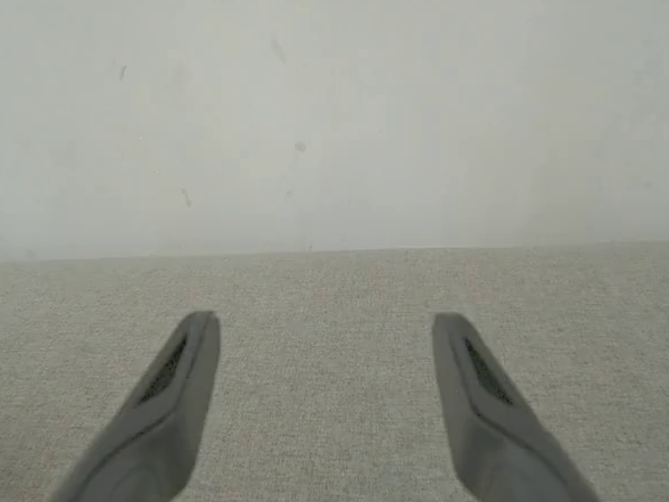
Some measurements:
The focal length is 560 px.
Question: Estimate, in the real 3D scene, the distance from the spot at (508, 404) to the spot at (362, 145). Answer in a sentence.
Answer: The spot at (362, 145) lies at a distance from the spot at (508, 404) of about 45.7 centimeters.

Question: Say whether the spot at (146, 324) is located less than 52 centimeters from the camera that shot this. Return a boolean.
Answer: True

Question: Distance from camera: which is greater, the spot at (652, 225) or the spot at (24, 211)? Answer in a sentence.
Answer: Comparing the spot at (652, 225) with the spot at (24, 211), the object at greater depth is the spot at (24, 211).

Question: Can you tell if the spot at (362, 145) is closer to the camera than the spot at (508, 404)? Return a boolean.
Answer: False

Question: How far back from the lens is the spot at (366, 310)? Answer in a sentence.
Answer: The camera depth at the spot at (366, 310) is 34.9 centimeters.

